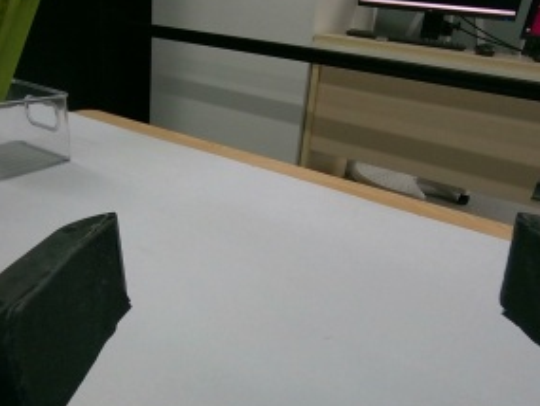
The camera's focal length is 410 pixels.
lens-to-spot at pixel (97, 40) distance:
1399 millimeters
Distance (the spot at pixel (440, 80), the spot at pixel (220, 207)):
847 millimeters
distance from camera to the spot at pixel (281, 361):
227 millimeters
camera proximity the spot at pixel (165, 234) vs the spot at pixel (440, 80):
the spot at pixel (165, 234)
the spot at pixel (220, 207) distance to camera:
392 millimeters
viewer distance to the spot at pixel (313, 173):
561 millimeters
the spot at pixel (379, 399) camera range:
210 millimeters
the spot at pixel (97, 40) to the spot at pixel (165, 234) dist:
1308 millimeters
